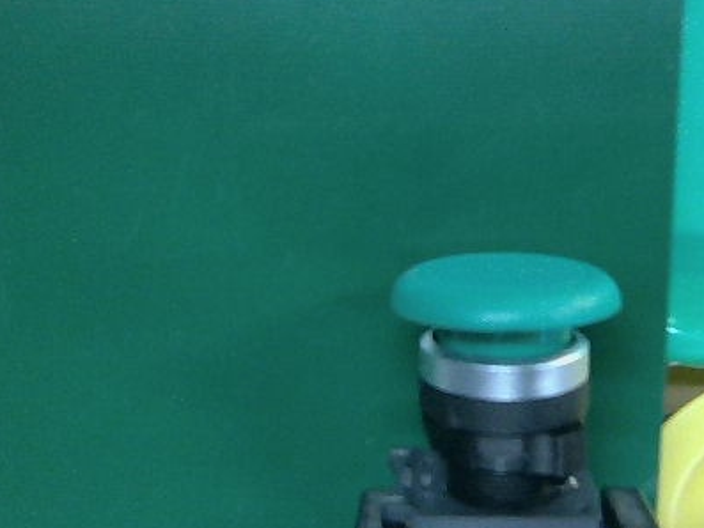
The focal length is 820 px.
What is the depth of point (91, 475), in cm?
16.2
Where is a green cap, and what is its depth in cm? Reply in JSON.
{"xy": [497, 305], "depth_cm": 14.1}
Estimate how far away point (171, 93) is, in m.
0.156
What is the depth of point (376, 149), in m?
0.161
